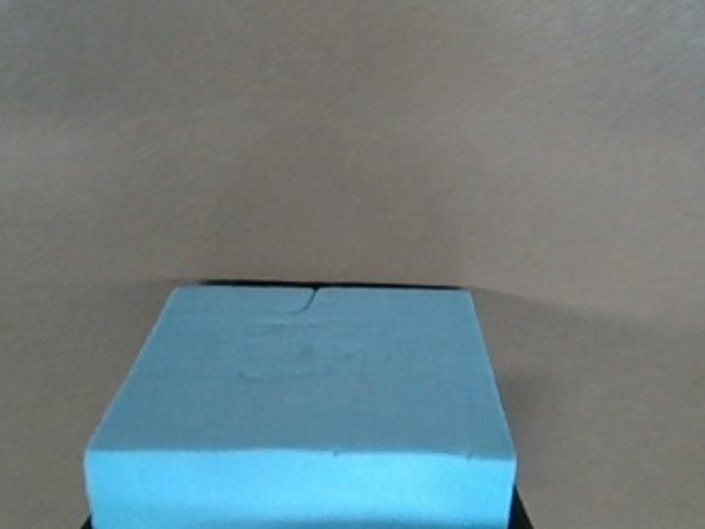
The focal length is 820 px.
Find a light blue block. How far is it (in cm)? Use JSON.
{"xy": [301, 453], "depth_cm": 11.4}
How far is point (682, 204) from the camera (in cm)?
16.4
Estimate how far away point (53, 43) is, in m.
0.162
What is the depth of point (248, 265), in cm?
17.2
